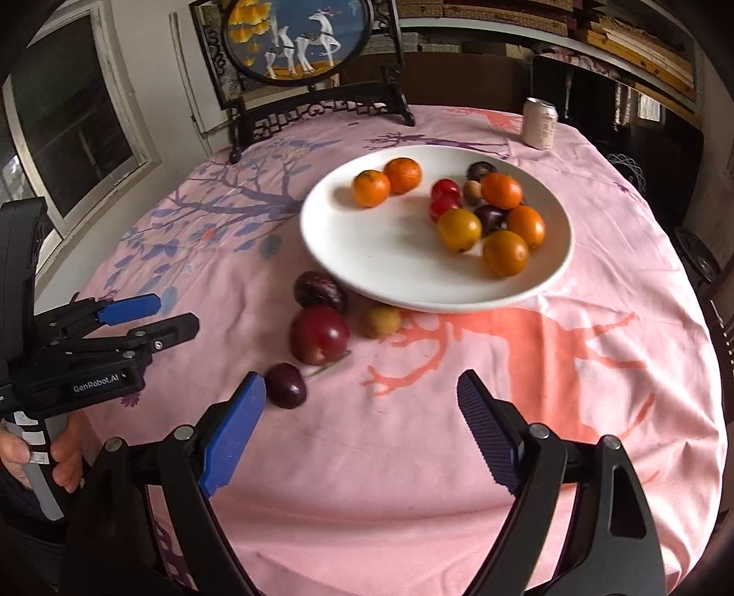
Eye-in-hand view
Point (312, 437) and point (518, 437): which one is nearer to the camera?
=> point (518, 437)
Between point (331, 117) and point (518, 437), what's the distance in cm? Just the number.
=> 70.5
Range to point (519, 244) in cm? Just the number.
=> 18.1
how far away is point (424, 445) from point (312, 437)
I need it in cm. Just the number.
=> 6.8
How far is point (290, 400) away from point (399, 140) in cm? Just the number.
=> 42.1
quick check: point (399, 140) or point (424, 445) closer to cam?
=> point (424, 445)
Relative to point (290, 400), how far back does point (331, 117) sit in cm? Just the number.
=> 41.4
